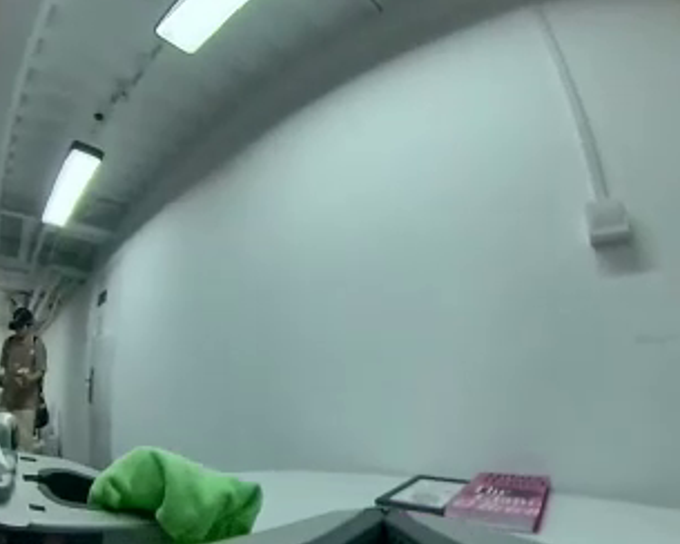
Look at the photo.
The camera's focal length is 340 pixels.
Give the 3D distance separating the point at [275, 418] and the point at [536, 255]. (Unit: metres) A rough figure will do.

0.88

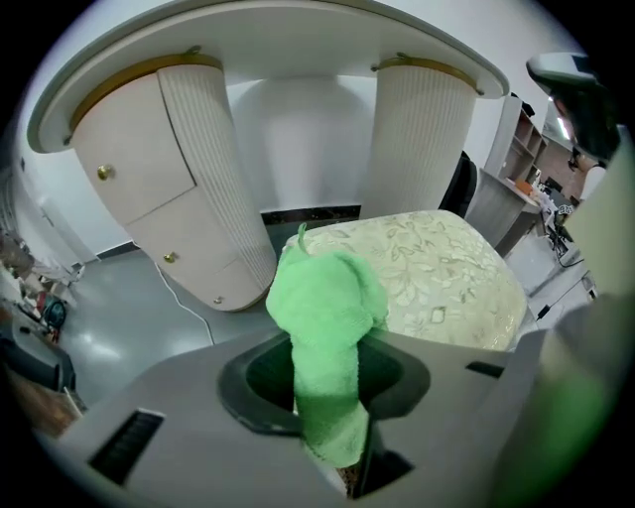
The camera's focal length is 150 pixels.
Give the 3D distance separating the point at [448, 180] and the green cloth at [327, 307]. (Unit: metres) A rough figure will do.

0.51

